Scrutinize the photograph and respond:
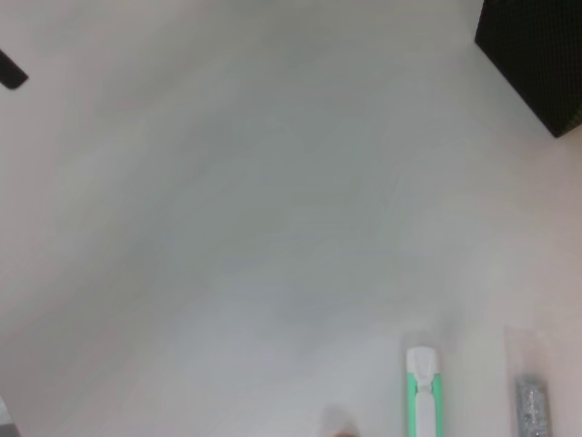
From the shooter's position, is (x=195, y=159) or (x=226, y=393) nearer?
(x=226, y=393)

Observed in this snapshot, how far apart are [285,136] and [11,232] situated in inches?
6.61

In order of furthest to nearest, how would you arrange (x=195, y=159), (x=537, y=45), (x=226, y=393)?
(x=195, y=159) → (x=226, y=393) → (x=537, y=45)

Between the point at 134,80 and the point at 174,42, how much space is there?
3.4cm

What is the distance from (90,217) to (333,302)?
0.482ft

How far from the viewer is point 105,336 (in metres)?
0.296

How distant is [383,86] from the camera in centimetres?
30.5

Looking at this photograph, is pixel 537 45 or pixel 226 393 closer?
pixel 537 45

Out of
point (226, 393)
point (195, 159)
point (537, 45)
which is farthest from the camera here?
point (195, 159)

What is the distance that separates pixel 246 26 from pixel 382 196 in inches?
5.24

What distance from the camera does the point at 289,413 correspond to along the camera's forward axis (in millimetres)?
271

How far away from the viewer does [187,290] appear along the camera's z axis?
0.295 m

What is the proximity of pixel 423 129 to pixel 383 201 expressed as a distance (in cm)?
4.5

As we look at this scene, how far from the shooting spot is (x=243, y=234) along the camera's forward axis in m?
0.297

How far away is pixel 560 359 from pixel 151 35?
11.32 inches

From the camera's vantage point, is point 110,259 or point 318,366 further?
point 110,259

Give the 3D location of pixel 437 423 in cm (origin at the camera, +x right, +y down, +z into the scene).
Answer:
(6.4, 9.2, 25.2)

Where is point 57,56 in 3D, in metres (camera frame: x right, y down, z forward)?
(-0.150, -0.102, 0.349)

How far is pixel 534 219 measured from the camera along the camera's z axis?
274 millimetres

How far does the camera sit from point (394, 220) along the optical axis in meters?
0.285

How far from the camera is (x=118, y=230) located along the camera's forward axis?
310 millimetres

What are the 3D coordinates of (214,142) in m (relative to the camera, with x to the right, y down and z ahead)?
(-0.047, -0.044, 0.314)

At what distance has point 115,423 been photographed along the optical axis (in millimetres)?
283
